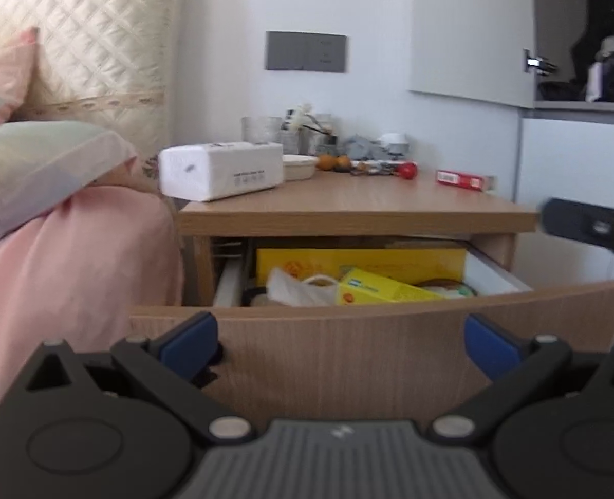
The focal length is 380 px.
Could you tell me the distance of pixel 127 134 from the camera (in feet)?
1.962

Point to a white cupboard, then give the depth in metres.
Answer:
[579,173], 0.629 metres

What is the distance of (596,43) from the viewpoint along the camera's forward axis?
25.81 inches

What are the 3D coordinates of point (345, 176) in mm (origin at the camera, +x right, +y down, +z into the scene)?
(63, -123, 630)

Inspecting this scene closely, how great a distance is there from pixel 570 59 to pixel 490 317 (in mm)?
942

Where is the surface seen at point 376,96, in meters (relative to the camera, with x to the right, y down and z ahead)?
(0.147, -0.330, 0.765)

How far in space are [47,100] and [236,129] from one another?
401 millimetres

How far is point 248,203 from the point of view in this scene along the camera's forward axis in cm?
39.5

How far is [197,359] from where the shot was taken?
120 mm

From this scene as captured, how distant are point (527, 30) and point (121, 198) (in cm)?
95.8

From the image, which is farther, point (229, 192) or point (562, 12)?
point (562, 12)

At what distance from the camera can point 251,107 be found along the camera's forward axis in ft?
2.441

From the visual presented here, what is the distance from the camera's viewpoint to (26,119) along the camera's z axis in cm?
54.2

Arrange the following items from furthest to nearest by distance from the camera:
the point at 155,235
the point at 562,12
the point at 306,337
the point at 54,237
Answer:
the point at 562,12, the point at 155,235, the point at 54,237, the point at 306,337

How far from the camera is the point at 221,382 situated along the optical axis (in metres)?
0.233

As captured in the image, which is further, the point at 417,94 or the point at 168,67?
the point at 417,94

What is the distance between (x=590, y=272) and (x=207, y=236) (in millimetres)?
719

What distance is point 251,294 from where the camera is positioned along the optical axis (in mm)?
397

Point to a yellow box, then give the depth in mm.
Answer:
[379, 288], 364 mm
